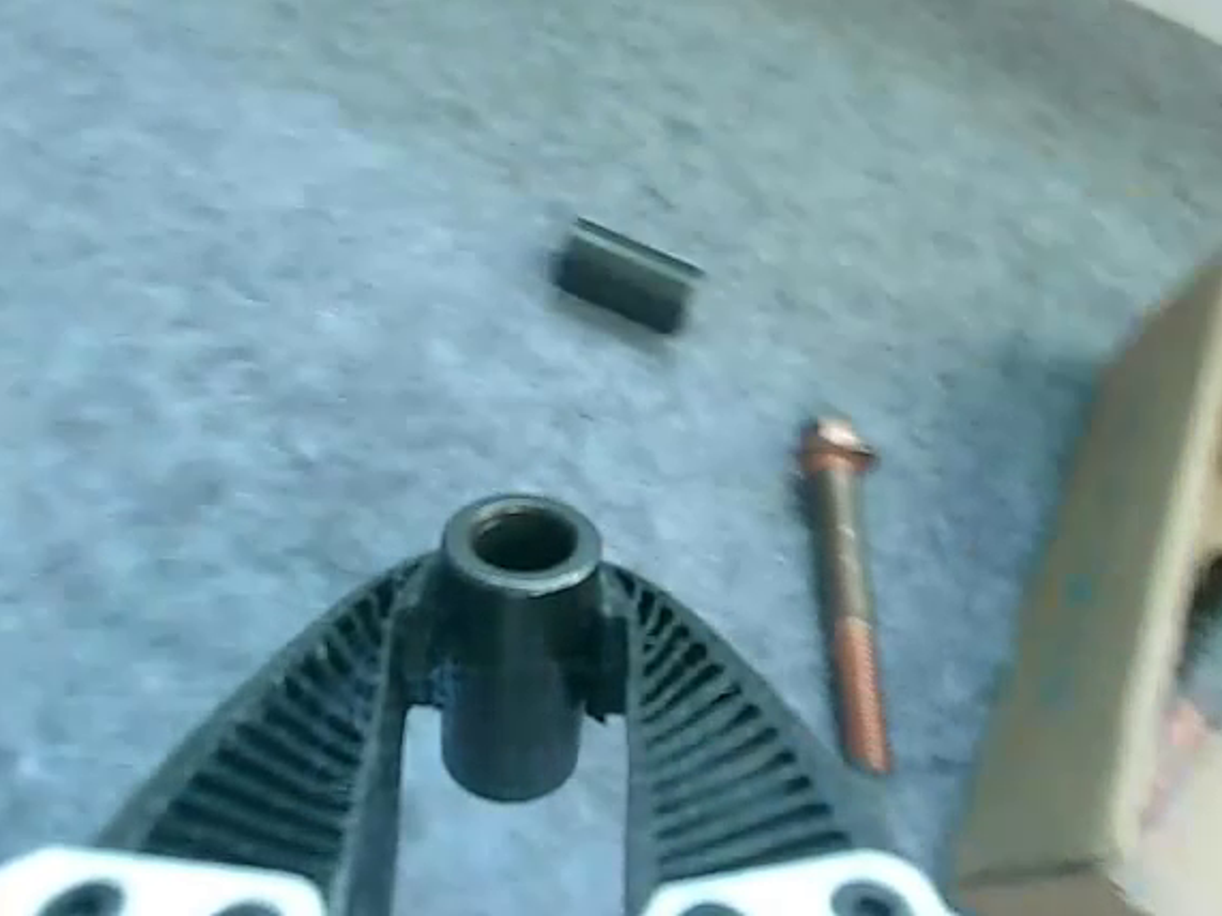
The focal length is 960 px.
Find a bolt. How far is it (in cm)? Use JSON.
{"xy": [835, 456], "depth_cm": 21.8}
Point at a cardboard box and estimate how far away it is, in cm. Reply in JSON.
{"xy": [1079, 829], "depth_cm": 15.1}
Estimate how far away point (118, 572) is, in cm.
19.1
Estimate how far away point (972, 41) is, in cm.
33.3
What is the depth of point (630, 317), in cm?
24.4
